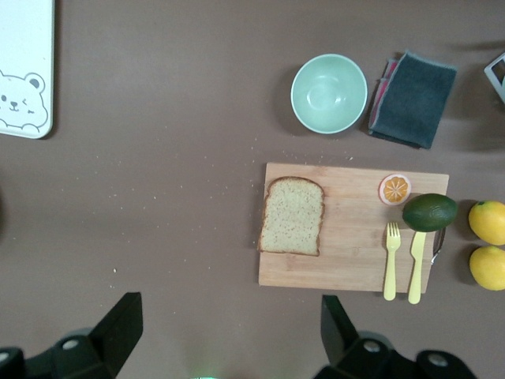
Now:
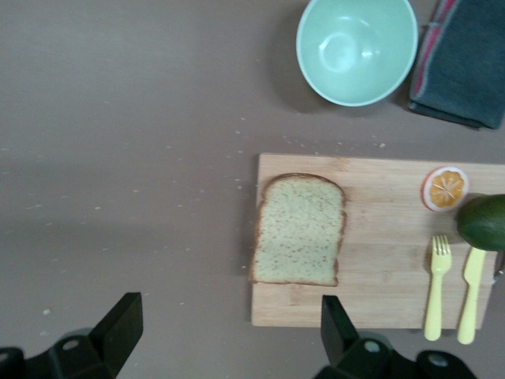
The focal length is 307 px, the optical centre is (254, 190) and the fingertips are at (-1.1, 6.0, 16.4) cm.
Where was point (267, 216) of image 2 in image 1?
[270, 205]
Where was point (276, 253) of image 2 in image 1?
[276, 231]
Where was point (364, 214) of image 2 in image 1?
[338, 206]
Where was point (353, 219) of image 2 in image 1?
[330, 209]
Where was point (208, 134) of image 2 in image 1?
[232, 149]
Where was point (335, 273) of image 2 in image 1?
[317, 246]
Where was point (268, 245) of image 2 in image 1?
[271, 225]
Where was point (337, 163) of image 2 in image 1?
[319, 170]
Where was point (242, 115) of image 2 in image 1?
[255, 137]
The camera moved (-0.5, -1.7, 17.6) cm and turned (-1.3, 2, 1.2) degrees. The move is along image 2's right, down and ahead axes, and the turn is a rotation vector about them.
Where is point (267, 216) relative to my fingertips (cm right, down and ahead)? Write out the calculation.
Match in image 1: (270, 205)
Lens distortion: small
Without the rotation = (270, 205) rotated by (1.3, -2, -1.2) degrees = (259, 198)
Shift in y = 198 - 216 = -18 px
Pixels from centre = 198 - 190 = 8 px
Depth = (focal length * move down - pixels from centre * move ahead) / shift = (307 * (-1.7) - 8 * 17.6) / (-18) = (-521.9 - 140.8) / (-18) = -662.7 / (-18) = 36.8 cm
Right of the camera = (x - centre x) * depth / focal length = (267 - 254) * 36.8 / 307 = 1.6 cm
Down from the camera = (y - centre y) * depth / focal length = (216 - 190) * 36.8 / 307 = 3.1 cm
From the fingertips = (right, down, depth) - fingertips = (1.6, 3.1, 36.8) - (-1.1, 6.0, 16.4) = (2.7, -2.9, 20.4) cm
Between the fingers? no
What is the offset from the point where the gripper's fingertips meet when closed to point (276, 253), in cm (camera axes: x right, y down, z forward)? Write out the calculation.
Match in image 1: (276, 231)
Lens distortion: small
Without the rotation = (276, 231) rotated by (1.3, -2, -1.2) degrees = (266, 224)
Shift in y = 224 - 253 = -29 px
Pixels from centre = 224 - 190 = 34 px
Depth = (focal length * move down - pixels from centre * move ahead) / shift = (307 * (-1.7) - 34 * 17.6) / (-29) = (-521.9 - 598.4) / (-29) = -1120.3 / (-29) = 38.6 cm
Right of the camera = (x - centre x) * depth / focal length = (276 - 254) * 38.6 / 307 = 2.8 cm
Down from the camera = (y - centre y) * depth / focal length = (253 - 190) * 38.6 / 307 = 7.9 cm
From the fingertips = (right, down, depth) - fingertips = (2.8, 7.9, 38.6) - (-1.1, 6.0, 16.4) = (3.9, 1.9, 22.2) cm
Between the fingers? no
